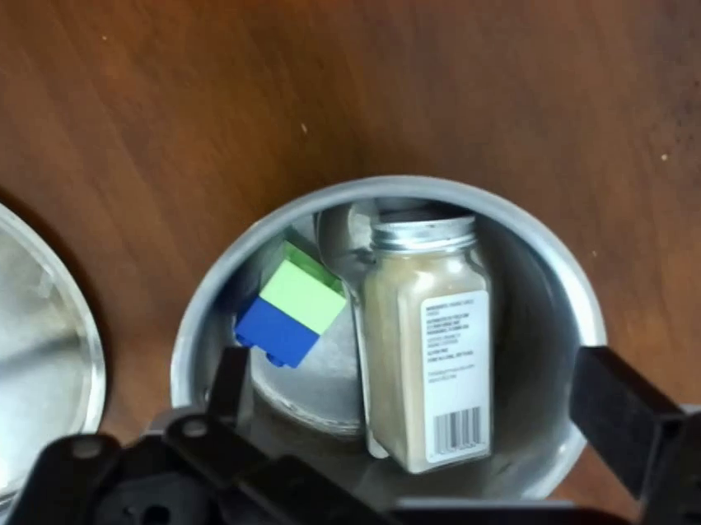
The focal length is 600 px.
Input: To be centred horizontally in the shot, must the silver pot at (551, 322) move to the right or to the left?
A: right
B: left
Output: B
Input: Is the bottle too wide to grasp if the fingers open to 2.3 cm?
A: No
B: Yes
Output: B
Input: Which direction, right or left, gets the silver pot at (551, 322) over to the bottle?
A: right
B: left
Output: B
